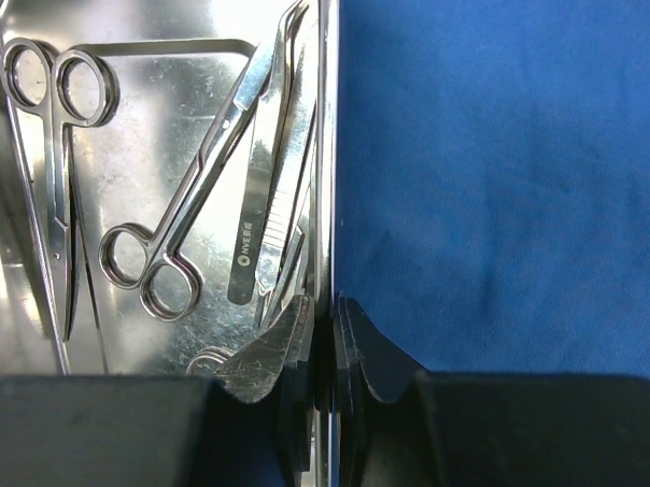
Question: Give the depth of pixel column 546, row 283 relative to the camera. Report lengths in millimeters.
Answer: I'd say 156 millimeters.

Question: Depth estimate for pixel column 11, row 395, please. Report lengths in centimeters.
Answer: Around 3.1 centimeters.

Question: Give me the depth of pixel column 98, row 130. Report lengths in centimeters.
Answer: Maybe 17.9 centimeters.

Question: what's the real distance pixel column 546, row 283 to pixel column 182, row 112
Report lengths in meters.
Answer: ~0.153 meters

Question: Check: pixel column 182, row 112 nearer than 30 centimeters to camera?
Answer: yes

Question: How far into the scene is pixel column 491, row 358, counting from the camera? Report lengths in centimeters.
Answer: I'd say 16.8 centimeters.

